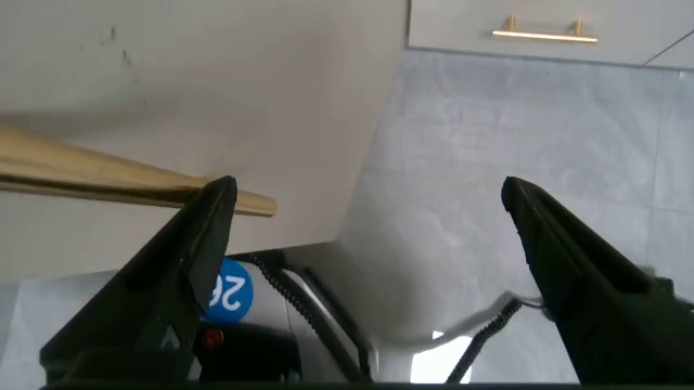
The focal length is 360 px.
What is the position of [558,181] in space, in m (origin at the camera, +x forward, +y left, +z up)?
(0.726, -0.438, 0.025)

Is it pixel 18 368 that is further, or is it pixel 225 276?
pixel 18 368

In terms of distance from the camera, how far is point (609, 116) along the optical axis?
0.707 meters

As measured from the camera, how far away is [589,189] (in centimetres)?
71.7

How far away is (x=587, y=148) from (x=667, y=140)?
0.148m

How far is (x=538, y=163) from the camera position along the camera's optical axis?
731 mm

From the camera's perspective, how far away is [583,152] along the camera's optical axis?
71.8 centimetres

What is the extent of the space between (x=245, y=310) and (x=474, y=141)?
0.548m

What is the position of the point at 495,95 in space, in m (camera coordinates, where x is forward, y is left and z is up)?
(0.728, -0.307, 0.201)

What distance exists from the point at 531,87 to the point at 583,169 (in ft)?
0.651

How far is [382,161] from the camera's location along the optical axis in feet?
2.501

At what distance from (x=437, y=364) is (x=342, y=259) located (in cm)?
29.1

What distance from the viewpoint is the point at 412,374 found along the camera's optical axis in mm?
738

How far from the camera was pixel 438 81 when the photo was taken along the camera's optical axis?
0.740 m

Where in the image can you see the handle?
(119, 178)

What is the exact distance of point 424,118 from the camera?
2.449 ft
